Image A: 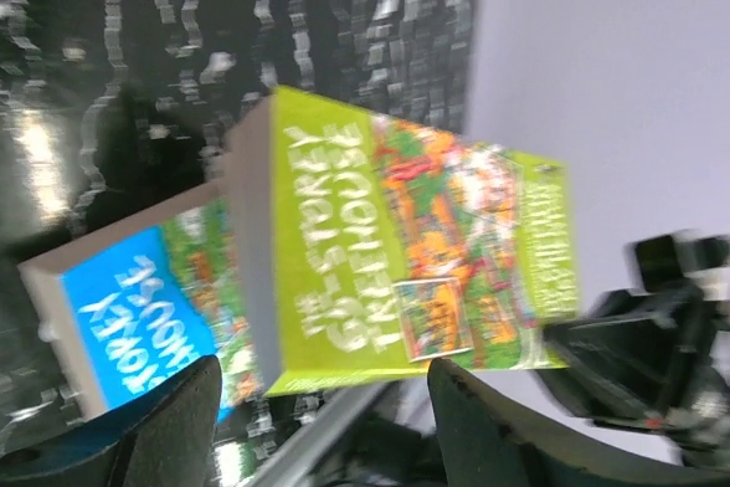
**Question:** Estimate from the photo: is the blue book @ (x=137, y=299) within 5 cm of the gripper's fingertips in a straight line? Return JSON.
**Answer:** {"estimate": false}

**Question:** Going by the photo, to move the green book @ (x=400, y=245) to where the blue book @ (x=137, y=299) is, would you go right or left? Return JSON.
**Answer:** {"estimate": "left"}

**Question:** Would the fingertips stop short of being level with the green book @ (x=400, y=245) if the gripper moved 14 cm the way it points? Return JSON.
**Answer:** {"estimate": false}

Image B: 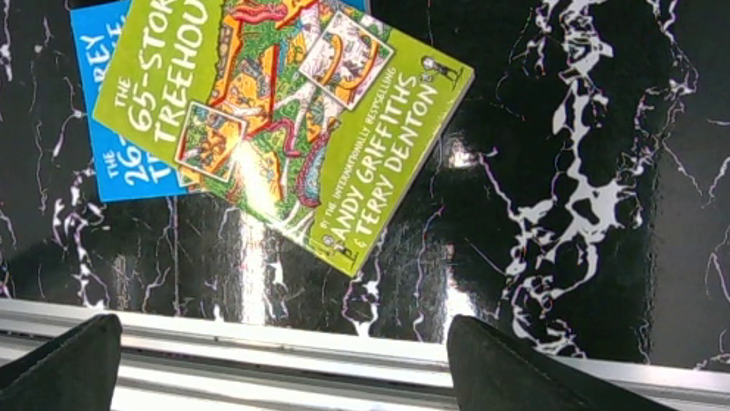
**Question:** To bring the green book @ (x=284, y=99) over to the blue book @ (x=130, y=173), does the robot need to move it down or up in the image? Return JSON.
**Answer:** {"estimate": "down"}

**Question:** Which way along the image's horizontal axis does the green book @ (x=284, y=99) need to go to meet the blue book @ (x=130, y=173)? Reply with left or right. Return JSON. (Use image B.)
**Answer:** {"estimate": "left"}

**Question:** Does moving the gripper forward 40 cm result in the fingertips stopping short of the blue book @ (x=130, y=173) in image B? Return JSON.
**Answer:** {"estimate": false}

